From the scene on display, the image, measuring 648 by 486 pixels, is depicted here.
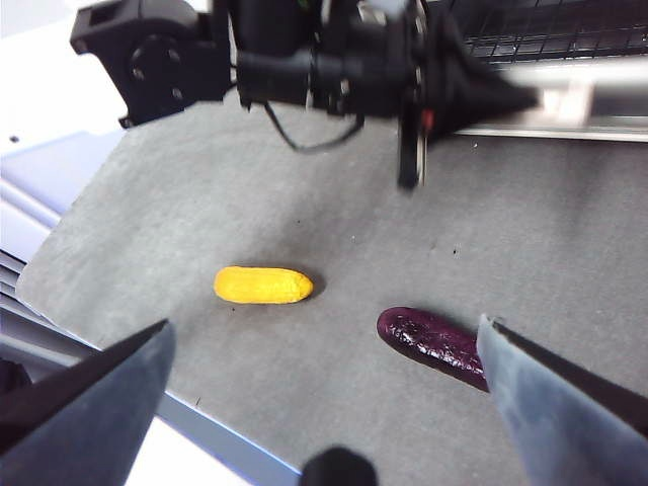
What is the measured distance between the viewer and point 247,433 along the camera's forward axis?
1.552ft

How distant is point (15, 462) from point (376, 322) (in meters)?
0.417

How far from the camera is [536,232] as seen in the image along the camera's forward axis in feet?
1.455

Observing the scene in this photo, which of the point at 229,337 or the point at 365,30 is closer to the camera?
the point at 365,30

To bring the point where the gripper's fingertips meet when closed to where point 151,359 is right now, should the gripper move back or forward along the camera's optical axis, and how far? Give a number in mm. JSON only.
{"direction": "back", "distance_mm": 25}

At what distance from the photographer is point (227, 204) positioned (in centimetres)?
68.2

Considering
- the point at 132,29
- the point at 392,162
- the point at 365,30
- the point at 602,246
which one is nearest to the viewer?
the point at 132,29

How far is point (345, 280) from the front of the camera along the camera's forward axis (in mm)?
515

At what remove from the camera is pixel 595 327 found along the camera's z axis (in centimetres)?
37.8

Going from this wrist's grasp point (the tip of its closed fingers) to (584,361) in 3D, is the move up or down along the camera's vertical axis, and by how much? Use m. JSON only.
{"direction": "down", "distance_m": 0.071}

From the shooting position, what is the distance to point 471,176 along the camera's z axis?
0.511 metres

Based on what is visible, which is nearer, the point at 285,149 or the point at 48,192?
the point at 285,149

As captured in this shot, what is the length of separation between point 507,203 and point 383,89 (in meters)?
0.253

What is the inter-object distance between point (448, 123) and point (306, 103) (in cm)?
9.0

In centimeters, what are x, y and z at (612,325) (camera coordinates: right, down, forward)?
(22.8, 6.9, 37.3)

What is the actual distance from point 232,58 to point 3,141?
0.146 m

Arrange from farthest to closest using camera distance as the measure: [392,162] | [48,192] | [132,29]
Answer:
[48,192] → [392,162] → [132,29]

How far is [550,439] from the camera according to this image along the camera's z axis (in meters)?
0.097

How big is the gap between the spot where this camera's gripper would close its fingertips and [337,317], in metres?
0.367

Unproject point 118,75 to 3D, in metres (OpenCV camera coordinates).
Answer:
(-0.121, -0.094, 0.261)

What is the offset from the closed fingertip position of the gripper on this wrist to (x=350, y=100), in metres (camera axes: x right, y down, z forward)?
(0.012, -0.114, 0.150)

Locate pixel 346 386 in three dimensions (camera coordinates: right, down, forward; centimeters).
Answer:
(1.4, 14.3, 45.1)

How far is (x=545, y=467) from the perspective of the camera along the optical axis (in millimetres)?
99

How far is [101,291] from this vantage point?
71.1 centimetres

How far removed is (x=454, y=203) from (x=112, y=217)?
23.68 inches

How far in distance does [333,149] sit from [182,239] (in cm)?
26.3

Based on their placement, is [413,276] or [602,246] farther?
[413,276]
